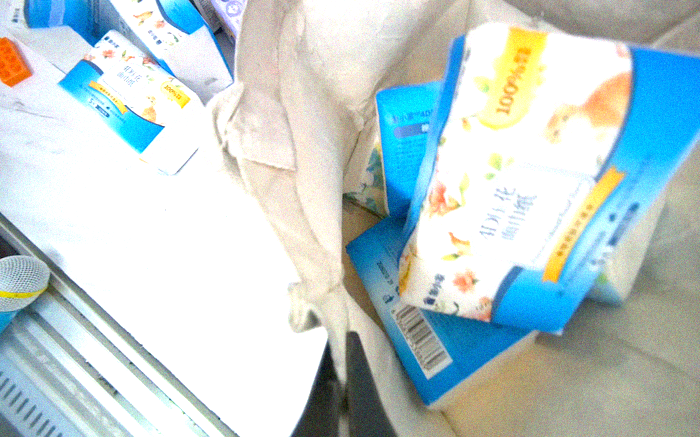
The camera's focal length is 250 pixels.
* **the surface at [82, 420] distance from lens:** 27.3 centimetres
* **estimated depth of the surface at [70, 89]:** 26.9 centimetres
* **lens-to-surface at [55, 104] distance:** 33.5 centimetres
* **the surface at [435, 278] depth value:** 12.6 centimetres
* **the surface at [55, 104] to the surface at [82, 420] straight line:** 37.5 centimetres
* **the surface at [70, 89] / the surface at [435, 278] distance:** 40.8 centimetres
